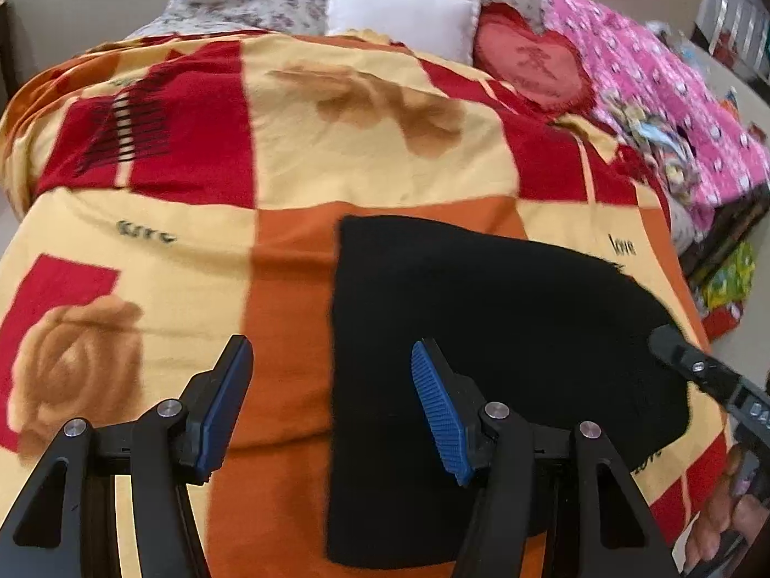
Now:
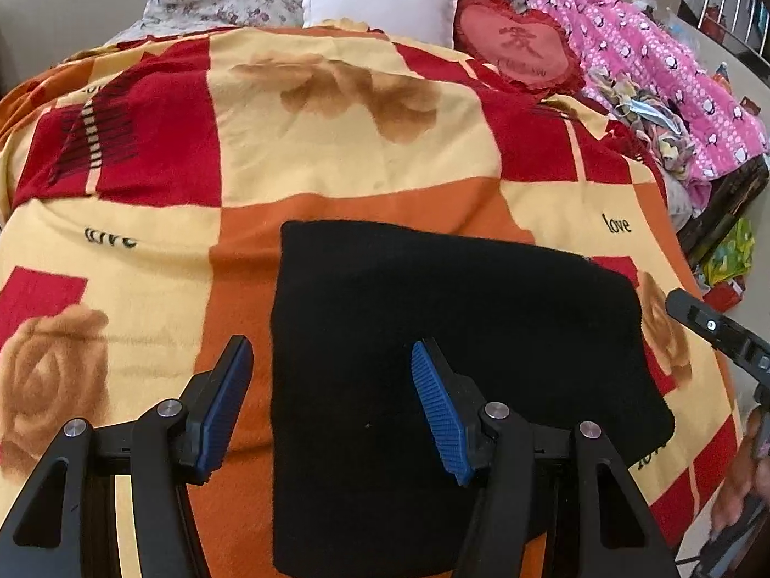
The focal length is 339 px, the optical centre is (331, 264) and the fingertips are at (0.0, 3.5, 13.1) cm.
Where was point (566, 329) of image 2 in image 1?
[577, 338]
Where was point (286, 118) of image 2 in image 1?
[320, 128]
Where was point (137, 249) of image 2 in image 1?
[174, 244]
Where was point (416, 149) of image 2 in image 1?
[441, 165]
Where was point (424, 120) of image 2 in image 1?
[450, 137]
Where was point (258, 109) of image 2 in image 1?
[293, 116]
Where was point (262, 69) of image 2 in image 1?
[298, 77]
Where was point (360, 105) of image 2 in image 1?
[391, 120]
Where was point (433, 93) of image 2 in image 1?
[459, 112]
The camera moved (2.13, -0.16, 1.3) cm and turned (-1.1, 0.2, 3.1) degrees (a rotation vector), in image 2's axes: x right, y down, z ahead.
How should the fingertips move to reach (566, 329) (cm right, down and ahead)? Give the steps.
Match in image 1: (577, 338)
Lens distortion: too large to triangulate
Depth ≈ 13.8 cm
Right of the camera ≈ 11.8 cm
Down from the camera ≈ 3.3 cm
Offset = (right, down, depth) − fingertips = (11.8, 3.3, 13.8) − (0.0, 3.5, 13.1) = (11.8, -0.2, 0.7) cm
Between the fingers? no
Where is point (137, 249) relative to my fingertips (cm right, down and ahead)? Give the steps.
Match in image 1: (174, 244)
Lens distortion: too large to triangulate
Depth ≈ 19.7 cm
Right of the camera ≈ -12.7 cm
Down from the camera ≈ -1.0 cm
Offset = (right, down, depth) − fingertips = (-12.7, -1.0, 19.7) − (0.0, 3.5, 13.1) = (-12.7, -4.5, 6.6) cm
Between the fingers? no
